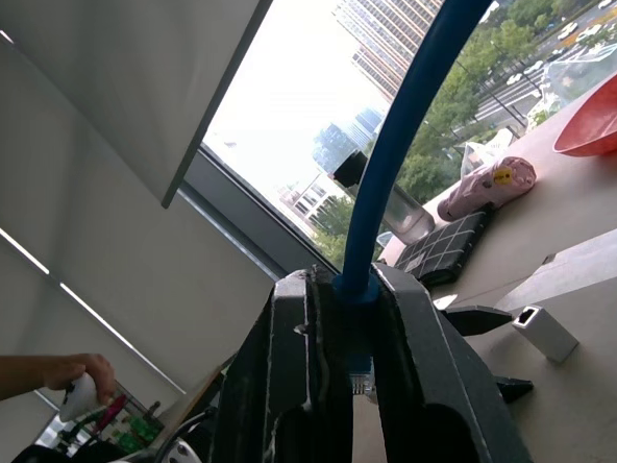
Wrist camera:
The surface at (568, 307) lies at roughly 30.2cm from the camera.
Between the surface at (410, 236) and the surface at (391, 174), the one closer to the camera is the surface at (391, 174).
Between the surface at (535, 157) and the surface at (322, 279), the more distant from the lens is the surface at (535, 157).
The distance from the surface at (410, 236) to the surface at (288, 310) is 63.0cm.
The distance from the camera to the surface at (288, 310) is 7.6cm.
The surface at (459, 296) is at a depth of 46.0cm.
